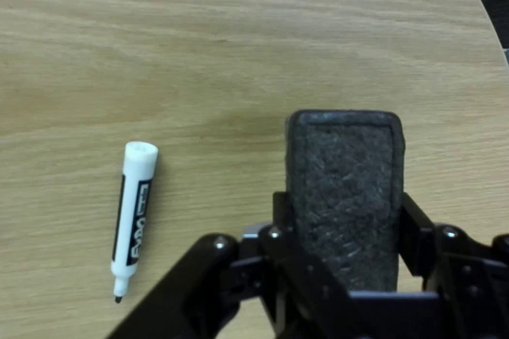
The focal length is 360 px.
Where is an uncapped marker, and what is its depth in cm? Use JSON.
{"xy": [133, 217], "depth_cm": 21.9}
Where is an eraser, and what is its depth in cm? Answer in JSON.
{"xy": [346, 184], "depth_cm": 15.1}
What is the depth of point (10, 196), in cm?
21.7
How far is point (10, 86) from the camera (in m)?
0.195
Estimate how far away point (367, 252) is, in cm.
15.2
